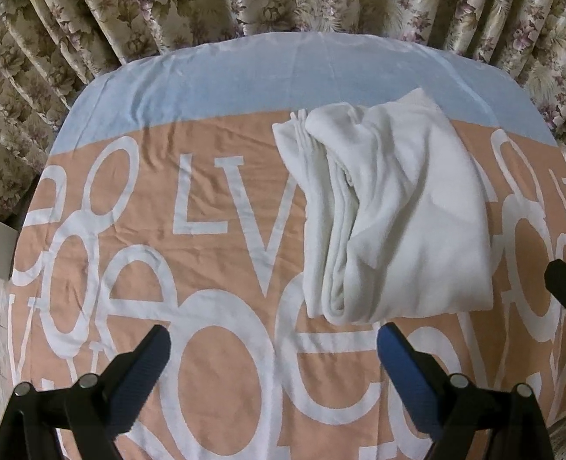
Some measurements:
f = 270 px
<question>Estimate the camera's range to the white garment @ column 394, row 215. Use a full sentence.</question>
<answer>The white garment @ column 394, row 215 appears at a camera distance of 19.8 centimetres.</answer>
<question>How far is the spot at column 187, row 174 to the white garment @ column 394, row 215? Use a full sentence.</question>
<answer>The distance from the spot at column 187, row 174 to the white garment @ column 394, row 215 is 23.2 centimetres.</answer>
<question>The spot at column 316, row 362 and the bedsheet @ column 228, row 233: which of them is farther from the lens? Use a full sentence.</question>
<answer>Comparing the bedsheet @ column 228, row 233 and the spot at column 316, row 362, the more distant object is the bedsheet @ column 228, row 233.</answer>
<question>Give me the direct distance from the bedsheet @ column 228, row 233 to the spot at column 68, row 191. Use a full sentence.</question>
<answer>A string stretched from the bedsheet @ column 228, row 233 to the spot at column 68, row 191 would measure 27.9 centimetres.</answer>
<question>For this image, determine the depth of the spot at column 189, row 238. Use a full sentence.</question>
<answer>The spot at column 189, row 238 sits 26.9 centimetres from the camera.</answer>
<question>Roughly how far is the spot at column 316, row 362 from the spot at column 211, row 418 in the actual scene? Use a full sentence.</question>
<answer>The 3D distance between the spot at column 316, row 362 and the spot at column 211, row 418 comes to 11.4 centimetres.</answer>
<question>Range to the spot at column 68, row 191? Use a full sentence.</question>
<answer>The range from the camera to the spot at column 68, row 191 is 30.9 centimetres.</answer>
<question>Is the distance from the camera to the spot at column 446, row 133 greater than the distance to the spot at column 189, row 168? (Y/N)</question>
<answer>N</answer>
